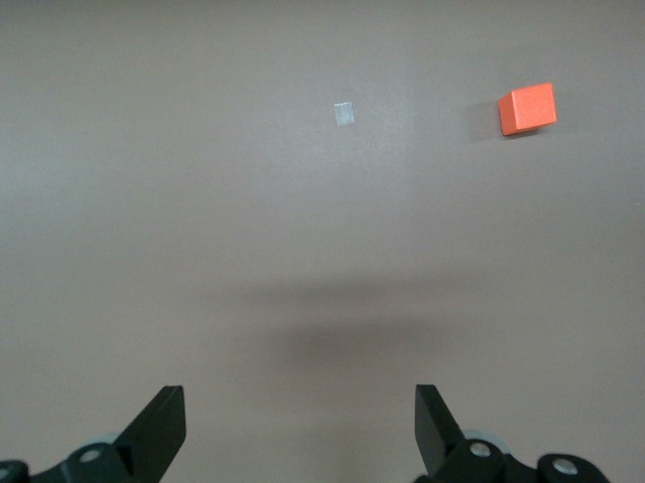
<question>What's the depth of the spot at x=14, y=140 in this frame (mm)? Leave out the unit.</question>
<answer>582</answer>
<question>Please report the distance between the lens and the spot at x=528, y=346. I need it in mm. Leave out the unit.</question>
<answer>562</answer>
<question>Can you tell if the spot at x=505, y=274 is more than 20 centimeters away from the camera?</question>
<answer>Yes</answer>
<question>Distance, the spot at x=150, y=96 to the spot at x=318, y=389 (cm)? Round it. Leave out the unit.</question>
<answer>50</answer>
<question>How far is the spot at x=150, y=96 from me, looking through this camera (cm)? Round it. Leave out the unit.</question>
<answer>56</answer>
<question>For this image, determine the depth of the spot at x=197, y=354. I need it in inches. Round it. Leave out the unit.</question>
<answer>24</answer>
